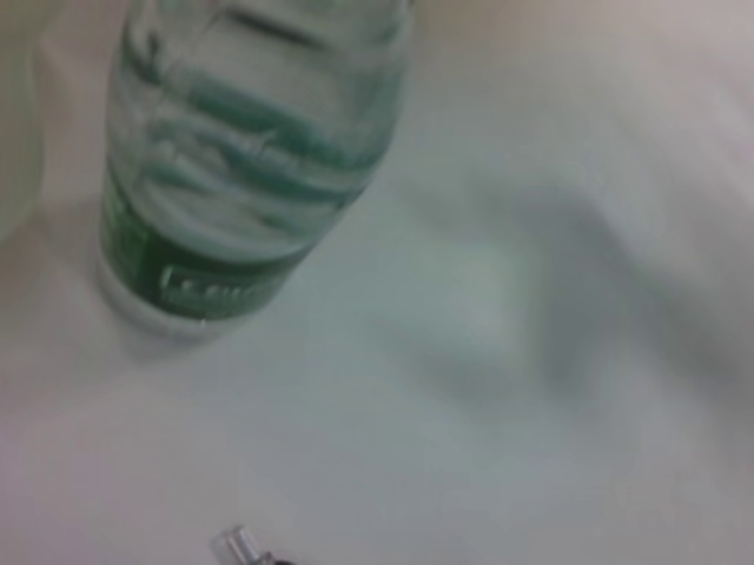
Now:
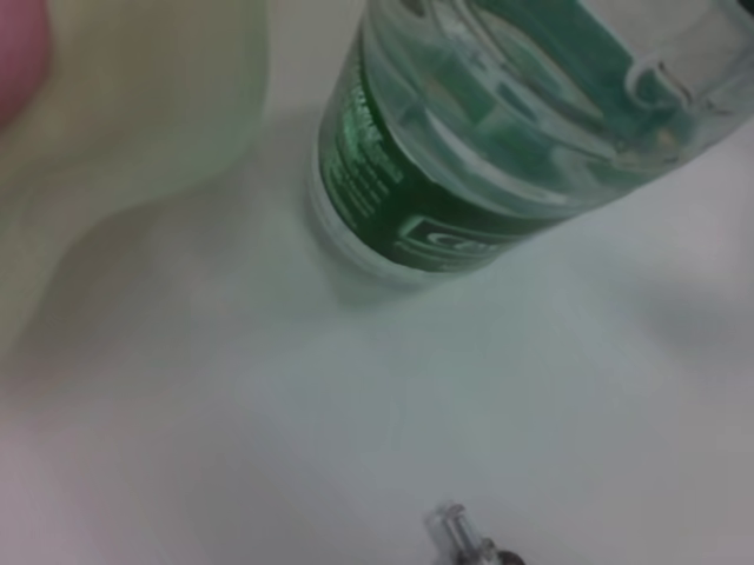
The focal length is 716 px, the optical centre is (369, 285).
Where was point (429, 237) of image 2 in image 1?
[183, 284]
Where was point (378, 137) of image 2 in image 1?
[123, 205]
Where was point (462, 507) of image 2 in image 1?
[242, 526]
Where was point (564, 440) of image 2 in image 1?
[333, 462]
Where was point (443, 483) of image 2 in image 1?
[227, 507]
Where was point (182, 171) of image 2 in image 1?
out of view
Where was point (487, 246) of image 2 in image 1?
[231, 289]
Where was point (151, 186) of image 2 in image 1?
out of view
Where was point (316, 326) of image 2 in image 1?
[109, 380]
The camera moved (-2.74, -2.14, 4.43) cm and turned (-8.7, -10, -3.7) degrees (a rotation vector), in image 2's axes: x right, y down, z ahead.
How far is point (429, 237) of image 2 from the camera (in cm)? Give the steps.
In image 1: (183, 284)
Lens distortion: small
With the camera's turn undone = (183, 284) rotated by (8.7, 10, 3.7) degrees = (314, 168)
Parallax in x = 314 - 429 = -115 px
Pixels from centre = 314 - 369 = -55 px
Depth = (focal length * move right - pixels from centre * move ahead) / parallax = (716 * (-2.74) - (-55) * 4.43) / (-115) = (-1961.84 - (-243.65)) / (-115) = -1718.19 / (-115) = 14.9 cm
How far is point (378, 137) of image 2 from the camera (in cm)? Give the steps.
In image 1: (123, 205)
Lens distortion: small
With the camera's turn undone = (123, 205) rotated by (8.7, 10, 3.7) degrees = (260, 86)
Parallax in x = 260 - 378 = -118 px
Pixels from centre = 260 - 369 = -109 px
Depth = (focal length * move right - pixels from centre * move ahead) / parallax = (716 * (-2.74) - (-109) * 4.43) / (-118) = (-1961.84 - (-482.87)) / (-118) = -1478.97 / (-118) = 12.5 cm
